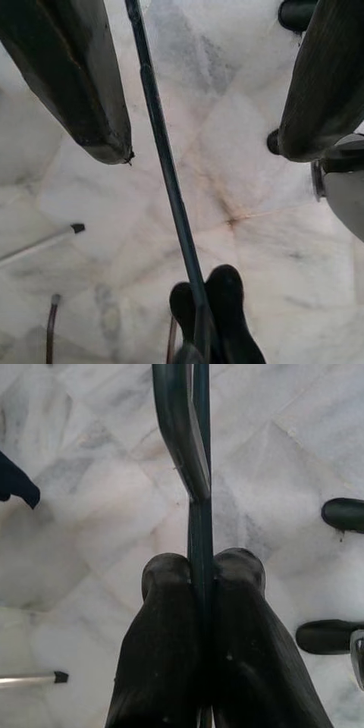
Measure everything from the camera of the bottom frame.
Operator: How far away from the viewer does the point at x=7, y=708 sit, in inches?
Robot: Approx. 31.8 inches.
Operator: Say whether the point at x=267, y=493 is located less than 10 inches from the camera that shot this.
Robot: No.
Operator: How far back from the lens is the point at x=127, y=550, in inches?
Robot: Approx. 30.6 inches.
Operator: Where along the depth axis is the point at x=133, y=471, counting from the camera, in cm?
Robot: Approx. 80.3 centimetres.
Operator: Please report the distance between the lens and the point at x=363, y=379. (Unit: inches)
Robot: Approx. 27.6 inches.
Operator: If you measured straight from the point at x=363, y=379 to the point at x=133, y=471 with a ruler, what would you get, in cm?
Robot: Approx. 57.6 centimetres.
